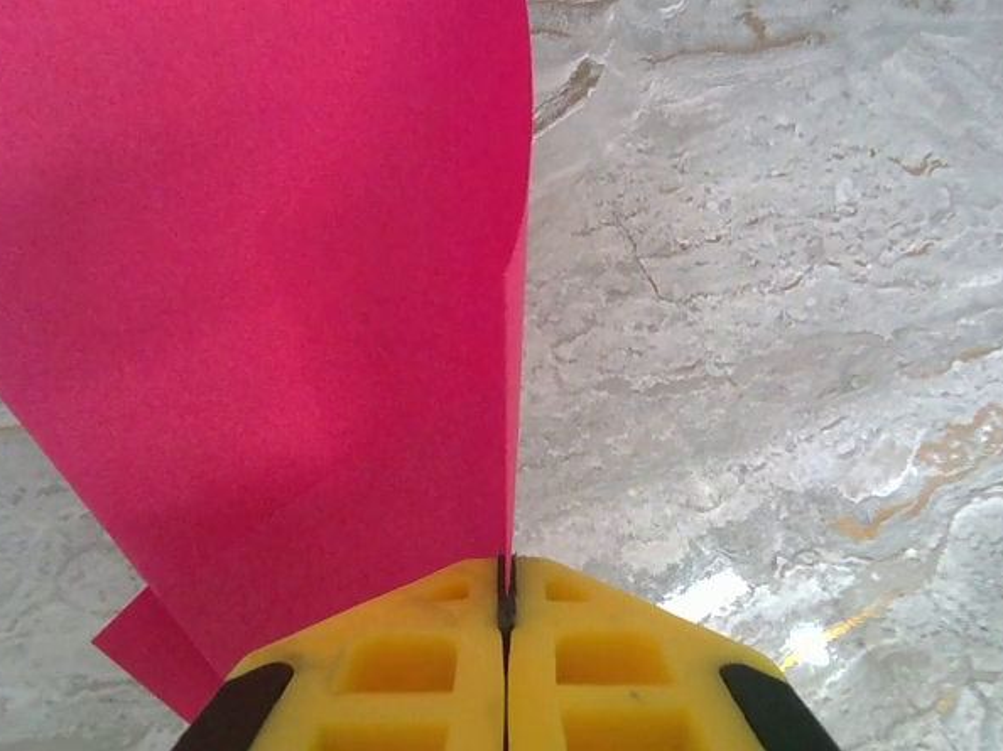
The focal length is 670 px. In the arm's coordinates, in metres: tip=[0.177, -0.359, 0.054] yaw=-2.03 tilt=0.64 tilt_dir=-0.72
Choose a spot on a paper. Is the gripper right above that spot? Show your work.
Paper: at (238, 162)
Where the gripper would land: (469, 559)
Error right in the picture: about -0.046 m
Error up in the picture: about 0.074 m
Picture right, in the arm's axes = (cos(yaw), sin(yaw)) = (cos(-2.03), sin(-2.03)) = (-0.443, -0.896)
Picture up, in the arm's axes = (-sin(yaw), cos(yaw)) = (0.896, -0.443)
Move = error right * picture right + error up * picture up = -0.046 * (-0.443, -0.896) + 0.074 * (0.896, -0.443) = (0.087, 0.008) m
Goal = tip + move = (0.177, -0.359) + (0.087, 0.008) = (0.264, -0.351) m
Length of the move = sqrt(0.087^2 + 0.008^2) = 0.087 m
Lined up (within 0.02 m)? 0.087 >= 0.02, so no
